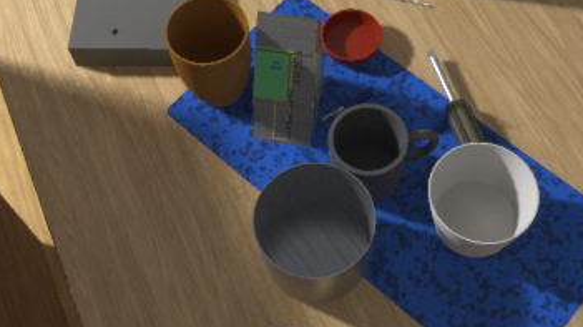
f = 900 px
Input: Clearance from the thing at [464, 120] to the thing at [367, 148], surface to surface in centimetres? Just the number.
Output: 3
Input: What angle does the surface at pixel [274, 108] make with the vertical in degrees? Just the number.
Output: 33
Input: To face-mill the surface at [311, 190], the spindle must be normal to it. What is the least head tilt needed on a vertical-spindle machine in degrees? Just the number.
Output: 87
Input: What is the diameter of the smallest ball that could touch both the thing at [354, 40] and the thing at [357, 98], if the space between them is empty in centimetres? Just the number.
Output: 3
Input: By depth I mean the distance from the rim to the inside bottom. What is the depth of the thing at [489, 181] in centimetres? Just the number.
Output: 7
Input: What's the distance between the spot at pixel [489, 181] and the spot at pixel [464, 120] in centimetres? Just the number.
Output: 7
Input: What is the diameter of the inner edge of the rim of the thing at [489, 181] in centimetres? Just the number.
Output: 10
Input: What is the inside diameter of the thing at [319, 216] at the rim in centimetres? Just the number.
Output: 11
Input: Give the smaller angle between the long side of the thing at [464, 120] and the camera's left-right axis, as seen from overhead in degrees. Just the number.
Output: 72
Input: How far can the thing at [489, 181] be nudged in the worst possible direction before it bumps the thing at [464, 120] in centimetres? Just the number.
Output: 1
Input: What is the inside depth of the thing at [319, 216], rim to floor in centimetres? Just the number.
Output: 9
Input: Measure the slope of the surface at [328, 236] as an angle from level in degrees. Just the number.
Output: 0
